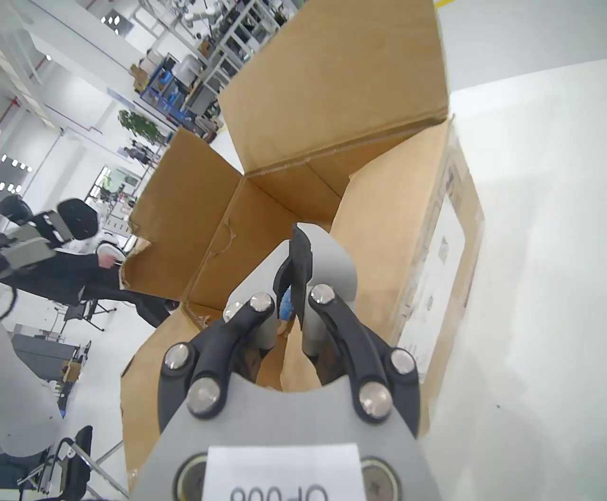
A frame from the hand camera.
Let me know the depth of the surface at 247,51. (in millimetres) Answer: approximately 3760 mm
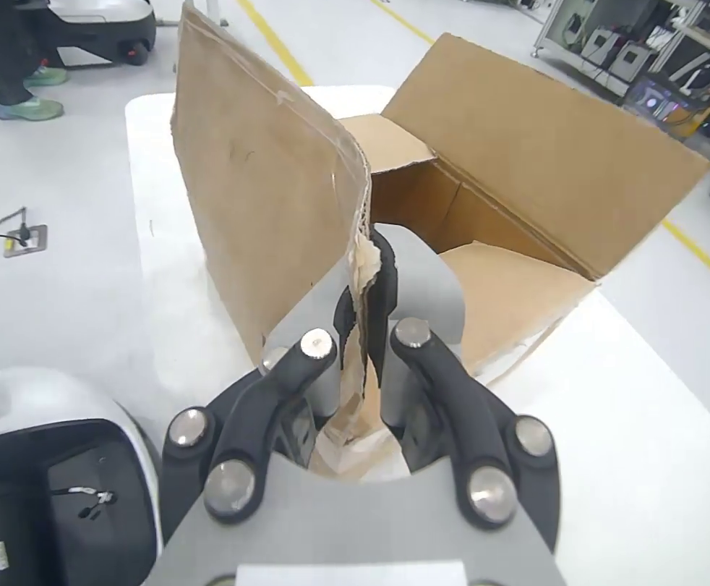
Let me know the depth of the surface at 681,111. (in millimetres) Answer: approximately 1882 mm
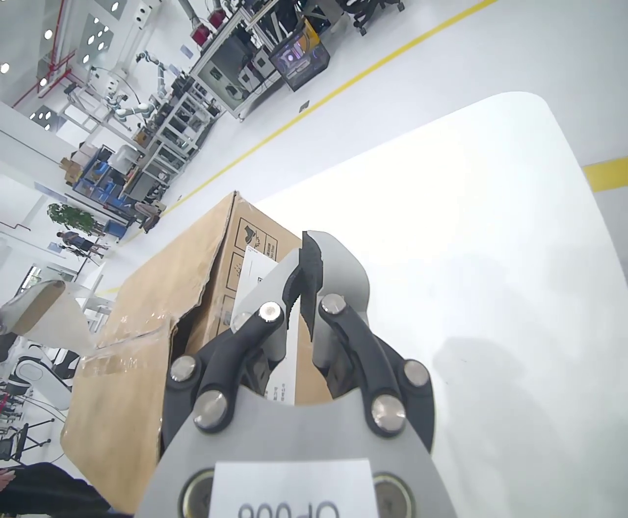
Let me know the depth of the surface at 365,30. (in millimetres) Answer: approximately 2088 mm
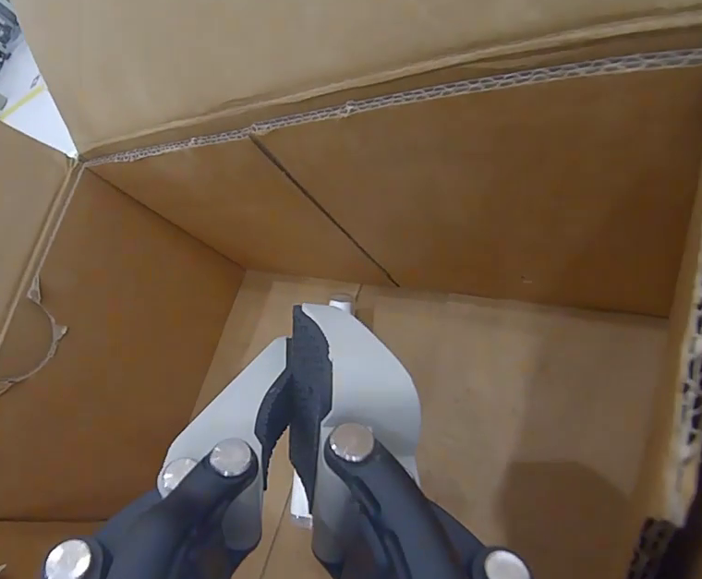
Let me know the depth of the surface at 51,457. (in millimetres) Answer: approximately 279 mm
